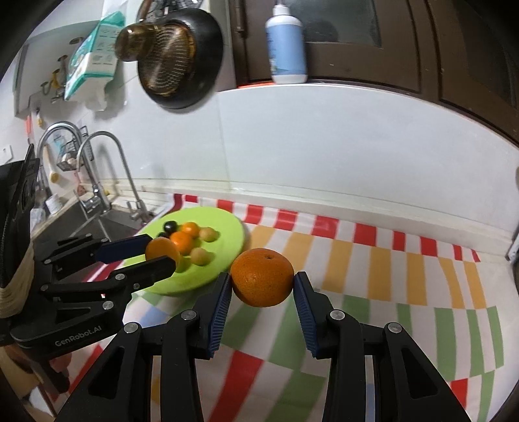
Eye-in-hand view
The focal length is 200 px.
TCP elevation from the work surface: 117 millimetres.
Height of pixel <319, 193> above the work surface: 54 millimetres.
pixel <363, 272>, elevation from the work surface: 0 millimetres.
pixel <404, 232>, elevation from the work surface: 15 millimetres.
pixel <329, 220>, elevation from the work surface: 16 millimetres.
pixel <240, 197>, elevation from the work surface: 34 millimetres.
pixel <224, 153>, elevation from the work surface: 122 millimetres.
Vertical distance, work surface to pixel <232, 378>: 0 millimetres.
